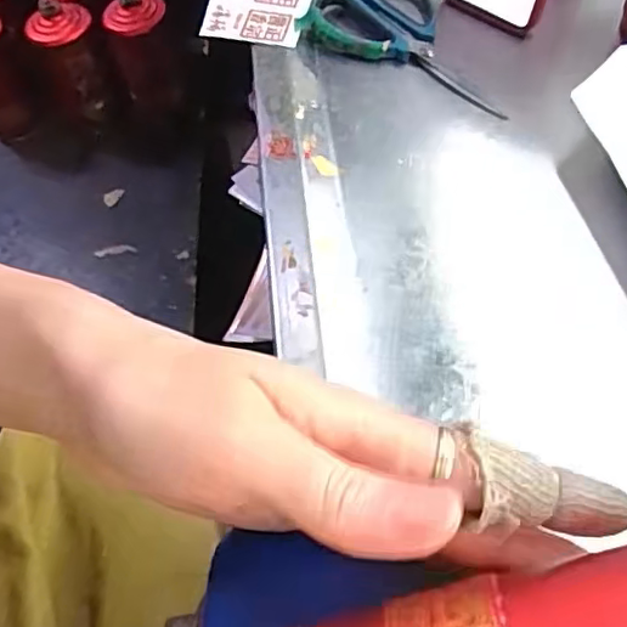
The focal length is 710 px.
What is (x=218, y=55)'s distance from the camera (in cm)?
105.5

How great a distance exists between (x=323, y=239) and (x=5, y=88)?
0.773 metres

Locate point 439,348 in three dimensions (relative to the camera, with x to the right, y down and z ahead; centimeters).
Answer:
(6.3, 1.6, 35.5)

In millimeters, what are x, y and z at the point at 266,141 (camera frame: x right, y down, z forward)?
(-29, -107, 430)

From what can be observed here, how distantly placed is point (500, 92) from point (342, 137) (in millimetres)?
111

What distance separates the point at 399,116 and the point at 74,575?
31.6 cm

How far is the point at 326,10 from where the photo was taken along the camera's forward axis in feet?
1.627

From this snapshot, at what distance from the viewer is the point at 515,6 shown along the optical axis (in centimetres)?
46.8

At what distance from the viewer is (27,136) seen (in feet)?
3.282

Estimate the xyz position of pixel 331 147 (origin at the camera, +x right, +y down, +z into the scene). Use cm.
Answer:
(1.1, -10.2, 42.5)

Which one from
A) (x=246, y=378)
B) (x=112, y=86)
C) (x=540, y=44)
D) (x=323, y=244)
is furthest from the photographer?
(x=112, y=86)

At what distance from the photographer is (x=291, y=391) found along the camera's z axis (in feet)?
0.668

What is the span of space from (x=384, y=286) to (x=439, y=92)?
0.154m

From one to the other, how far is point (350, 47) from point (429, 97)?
0.071m

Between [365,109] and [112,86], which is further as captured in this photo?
[112,86]

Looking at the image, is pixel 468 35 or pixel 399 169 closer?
pixel 399 169

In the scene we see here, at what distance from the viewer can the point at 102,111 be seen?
93.9 cm

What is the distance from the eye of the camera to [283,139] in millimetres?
426

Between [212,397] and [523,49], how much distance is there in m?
0.385

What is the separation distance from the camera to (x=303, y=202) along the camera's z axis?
0.402m

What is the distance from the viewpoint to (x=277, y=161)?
0.422 m

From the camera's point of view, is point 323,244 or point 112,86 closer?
point 323,244

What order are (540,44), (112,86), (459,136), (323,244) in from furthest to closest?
(112,86) → (540,44) → (459,136) → (323,244)
